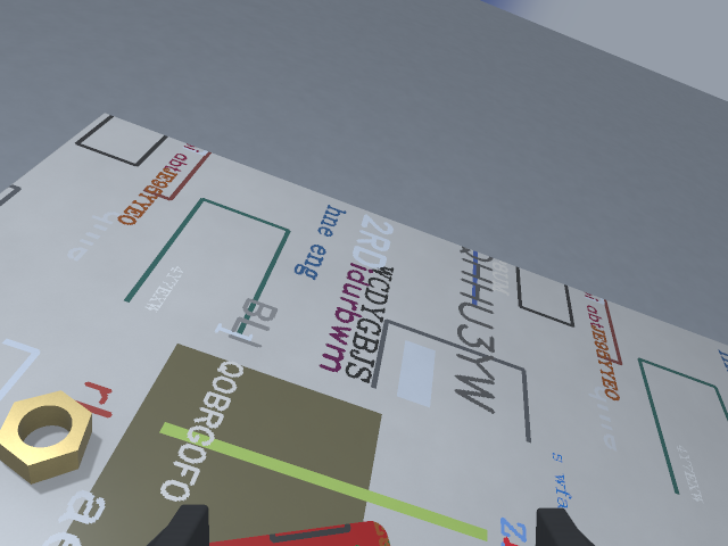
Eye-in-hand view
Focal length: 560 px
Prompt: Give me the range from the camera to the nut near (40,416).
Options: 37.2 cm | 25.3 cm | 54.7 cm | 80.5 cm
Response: 25.3 cm

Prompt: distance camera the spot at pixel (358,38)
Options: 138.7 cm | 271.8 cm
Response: 271.8 cm

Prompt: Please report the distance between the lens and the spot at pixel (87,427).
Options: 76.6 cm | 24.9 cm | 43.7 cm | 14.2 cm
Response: 24.9 cm

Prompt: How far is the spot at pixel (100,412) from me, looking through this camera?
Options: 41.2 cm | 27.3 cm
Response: 27.3 cm

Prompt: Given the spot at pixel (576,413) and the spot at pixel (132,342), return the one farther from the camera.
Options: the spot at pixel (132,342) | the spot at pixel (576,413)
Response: the spot at pixel (576,413)

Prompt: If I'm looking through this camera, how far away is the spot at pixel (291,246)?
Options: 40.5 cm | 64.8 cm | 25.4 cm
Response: 40.5 cm

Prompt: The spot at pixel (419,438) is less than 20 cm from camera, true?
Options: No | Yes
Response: No

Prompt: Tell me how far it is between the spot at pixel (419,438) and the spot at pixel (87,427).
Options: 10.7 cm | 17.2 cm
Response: 17.2 cm

